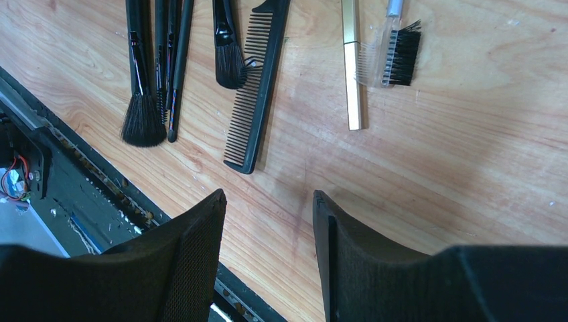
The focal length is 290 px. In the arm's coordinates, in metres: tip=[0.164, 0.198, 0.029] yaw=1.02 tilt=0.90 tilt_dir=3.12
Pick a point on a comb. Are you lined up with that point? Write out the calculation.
Comb: pixel (265, 35)
Where the gripper would land if lowered straight down: (288, 190)
Offset right in the image ≈ -0.013 m
Offset up in the image ≈ 0.086 m
Image right, in the arm's axes = (cos(yaw), sin(yaw)) = (cos(1.02), sin(1.02)) = (0.523, 0.852)
Image up, in the arm's axes = (-sin(yaw), cos(yaw)) = (-0.852, 0.523)
Move = offset right × image right + offset up × image up = -0.013 × (0.523, 0.852) + 0.086 × (-0.852, 0.523) = (-0.080, 0.034) m
New position = tip + move = (0.164, 0.198) + (-0.080, 0.034) = (0.084, 0.232) m
Length of the move = √((-0.080)² + 0.034²) = 0.087 m
Lined up (within 0.02 m)? 0.087 ≥ 0.02, so no
